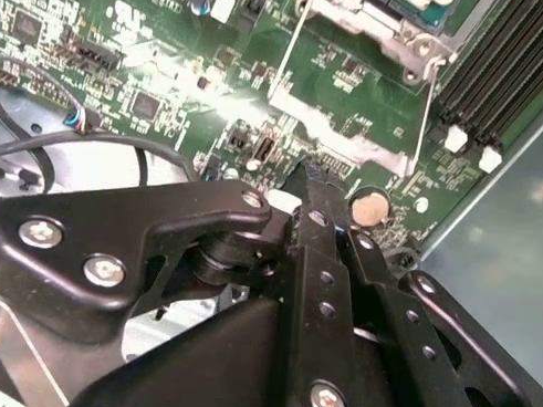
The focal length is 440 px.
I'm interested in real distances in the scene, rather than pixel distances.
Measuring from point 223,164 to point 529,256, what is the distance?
0.473ft

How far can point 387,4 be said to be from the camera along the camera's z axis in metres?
0.179

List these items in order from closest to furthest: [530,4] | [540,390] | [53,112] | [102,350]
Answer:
[102,350] < [540,390] < [530,4] < [53,112]

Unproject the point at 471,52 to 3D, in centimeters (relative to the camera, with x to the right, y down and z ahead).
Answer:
(8.7, -6.6, 18.9)

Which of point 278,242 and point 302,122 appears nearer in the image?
point 278,242

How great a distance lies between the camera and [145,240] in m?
0.081

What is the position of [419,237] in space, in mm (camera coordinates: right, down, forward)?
(82, 19, 241)

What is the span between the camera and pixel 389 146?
0.704 feet

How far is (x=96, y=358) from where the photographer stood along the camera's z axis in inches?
2.62

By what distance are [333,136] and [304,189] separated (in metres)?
0.078

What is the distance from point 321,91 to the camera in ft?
0.665

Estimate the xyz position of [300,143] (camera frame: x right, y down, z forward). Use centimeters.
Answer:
(1.4, -3.0, 21.6)

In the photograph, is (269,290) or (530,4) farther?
(530,4)

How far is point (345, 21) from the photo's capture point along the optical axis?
0.591 ft

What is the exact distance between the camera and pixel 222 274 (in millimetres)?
109

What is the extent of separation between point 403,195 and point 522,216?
0.059 meters

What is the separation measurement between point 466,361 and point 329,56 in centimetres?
14.0

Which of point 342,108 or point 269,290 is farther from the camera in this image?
point 342,108

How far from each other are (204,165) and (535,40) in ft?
0.527

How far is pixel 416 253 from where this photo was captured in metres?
0.231

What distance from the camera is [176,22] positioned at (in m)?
0.191

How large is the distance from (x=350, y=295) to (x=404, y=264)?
0.535 ft

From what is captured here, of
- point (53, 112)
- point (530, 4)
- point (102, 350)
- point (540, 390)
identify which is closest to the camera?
point (102, 350)
